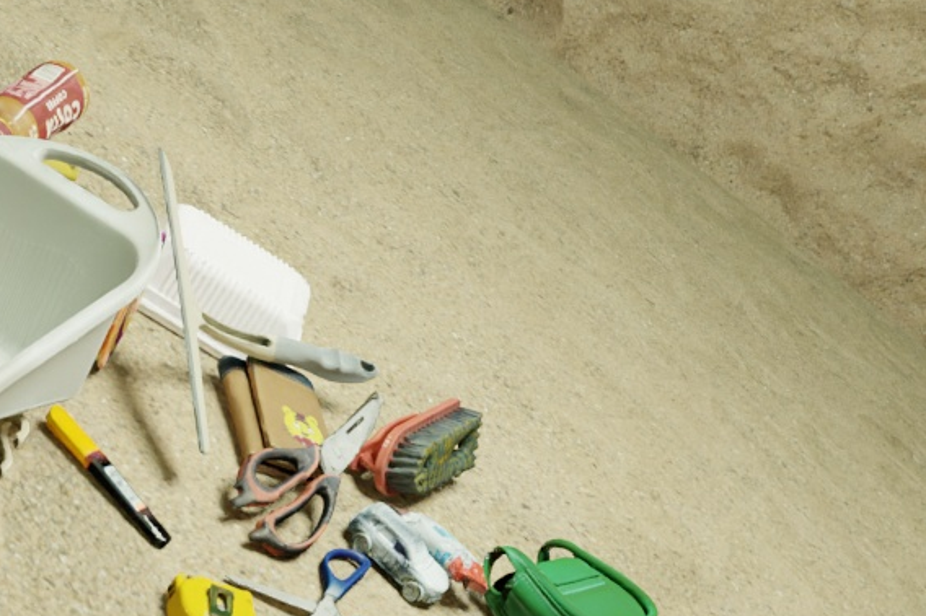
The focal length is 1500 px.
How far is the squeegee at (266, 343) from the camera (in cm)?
117.4
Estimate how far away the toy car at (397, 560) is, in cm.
113.1
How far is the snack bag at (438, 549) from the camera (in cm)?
116.6
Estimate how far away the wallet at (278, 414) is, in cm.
117.5
